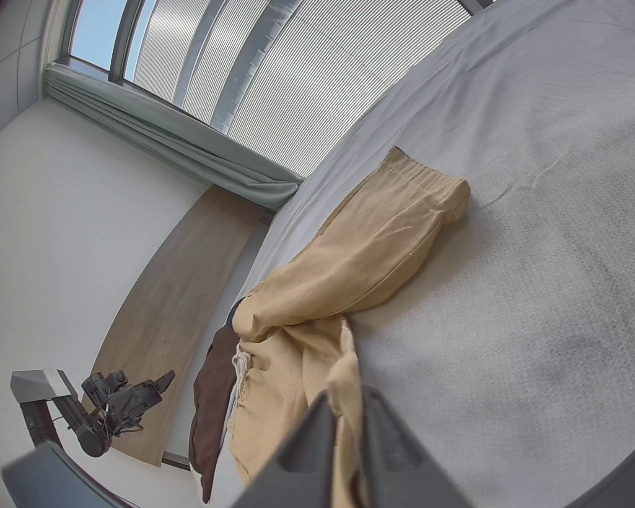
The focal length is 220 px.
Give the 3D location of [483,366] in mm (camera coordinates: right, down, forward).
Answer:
(79, 54, 78)

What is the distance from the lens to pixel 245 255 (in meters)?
1.25

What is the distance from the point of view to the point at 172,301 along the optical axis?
91.4cm

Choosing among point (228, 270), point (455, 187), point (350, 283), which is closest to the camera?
point (455, 187)

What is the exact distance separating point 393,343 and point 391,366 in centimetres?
1.6

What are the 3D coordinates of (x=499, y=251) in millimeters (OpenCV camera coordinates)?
(105, -4, 100)

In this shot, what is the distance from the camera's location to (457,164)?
0.557 ft

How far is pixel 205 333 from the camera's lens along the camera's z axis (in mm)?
925

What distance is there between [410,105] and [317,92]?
801 mm

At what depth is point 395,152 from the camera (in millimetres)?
286

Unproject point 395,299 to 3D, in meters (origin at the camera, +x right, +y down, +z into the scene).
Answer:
(0.058, 0.034, 0.155)

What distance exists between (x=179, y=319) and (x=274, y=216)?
78.7cm

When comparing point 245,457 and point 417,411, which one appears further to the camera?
point 245,457

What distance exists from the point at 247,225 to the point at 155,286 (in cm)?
63.7

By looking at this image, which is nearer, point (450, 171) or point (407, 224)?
point (407, 224)

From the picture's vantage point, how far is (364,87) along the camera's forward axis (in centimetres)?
91.5

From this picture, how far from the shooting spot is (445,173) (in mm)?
180

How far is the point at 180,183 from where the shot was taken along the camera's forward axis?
4.156ft

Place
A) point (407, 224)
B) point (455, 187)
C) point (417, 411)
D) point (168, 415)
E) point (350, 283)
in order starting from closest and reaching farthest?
point (417, 411), point (455, 187), point (407, 224), point (350, 283), point (168, 415)

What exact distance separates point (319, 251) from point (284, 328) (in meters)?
0.13

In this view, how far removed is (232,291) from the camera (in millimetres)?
1098

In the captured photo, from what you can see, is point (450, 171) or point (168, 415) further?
point (168, 415)

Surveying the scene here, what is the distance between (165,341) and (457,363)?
1.08 m
